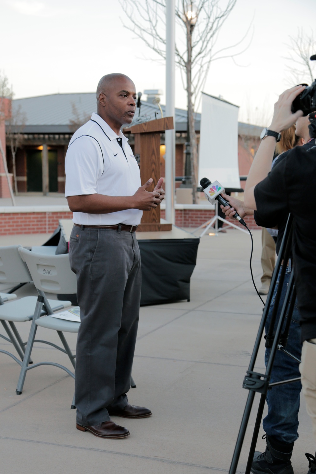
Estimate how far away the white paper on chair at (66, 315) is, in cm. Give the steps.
Edges: (51, 315), (79, 314)
Actual span ≈ 20.7 cm
Span in pixels = √((79 − 51)² + (315 − 314)²) = 28 px
Focal length ≈ 520 px
Distance = focal length × actual span ÷ span in pixels = 520 × 20.7 ÷ 28 = 384.4 cm
